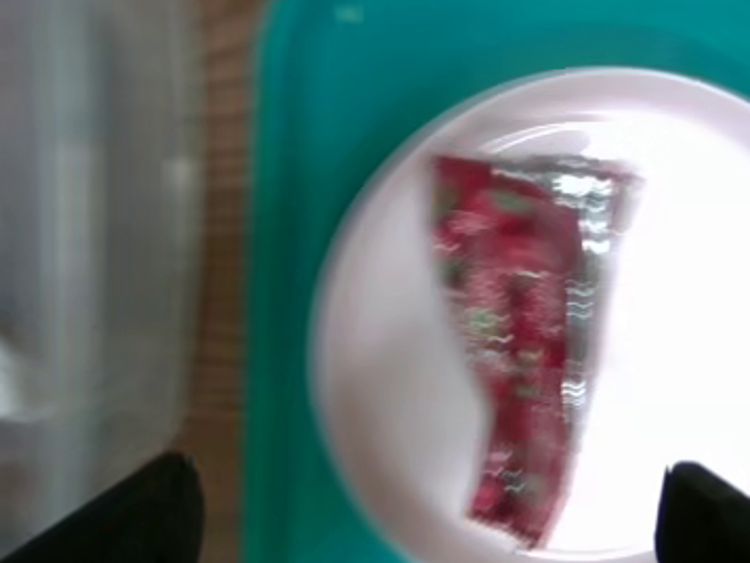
Laterally, the small red crinkled wrapper at <526, 211> lies away from the gripper tips by 3.0 cm to the right.
Laterally, the large white plate at <746, 332> lies away from the gripper tips by 11.0 cm to the right.
The approach depth from the fingertips to the small red crinkled wrapper at <526, 211> is about 12.8 cm.
Measured along the approach axis, the fingertips are short of the large white plate at <746, 332> by 12.9 cm.
